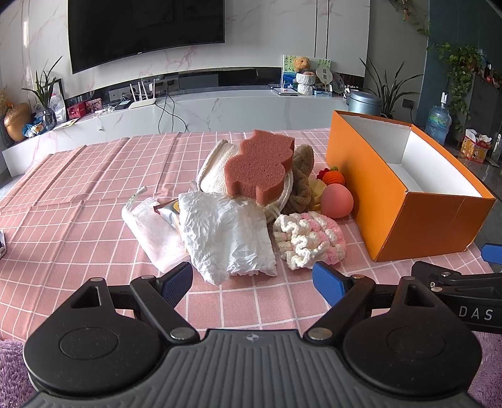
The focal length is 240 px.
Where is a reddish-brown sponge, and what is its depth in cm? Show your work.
Location: (255, 173)
Opposite edges: (231, 157), (285, 174)
Size in the image = √((285 - 231)² + (174 - 157)²) = 57 px
Physical size ≈ 7.3 cm
Distance = focal length · physical size / size in the image = 240 · 7.3 / 57 = 30.7 cm
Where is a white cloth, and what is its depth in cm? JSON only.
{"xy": [223, 231], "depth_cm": 26.1}
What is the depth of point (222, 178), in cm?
35.0
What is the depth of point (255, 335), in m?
0.061
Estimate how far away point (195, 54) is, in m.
1.402
